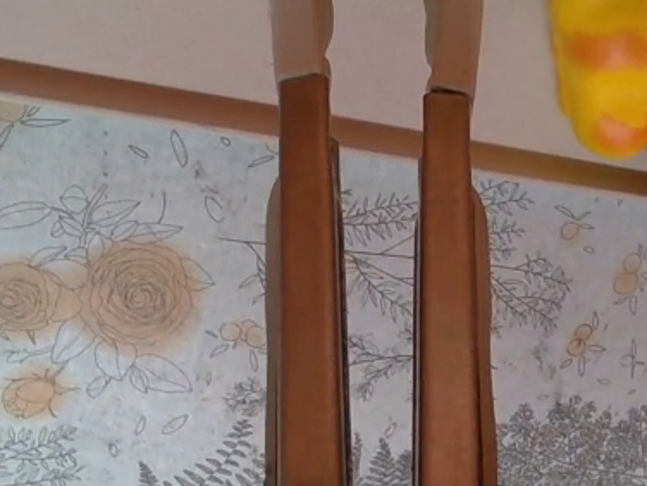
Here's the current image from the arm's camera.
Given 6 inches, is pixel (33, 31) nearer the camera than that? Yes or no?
no
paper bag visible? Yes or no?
no
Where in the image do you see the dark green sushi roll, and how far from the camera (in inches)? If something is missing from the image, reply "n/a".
n/a
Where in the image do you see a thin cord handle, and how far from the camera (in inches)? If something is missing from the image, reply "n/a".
n/a
